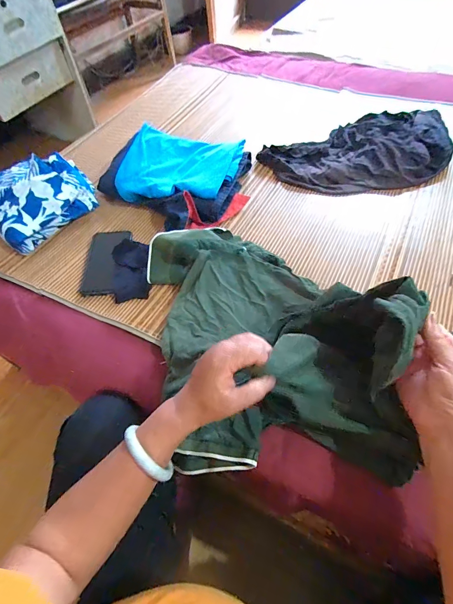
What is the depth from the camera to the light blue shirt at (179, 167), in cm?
72.2
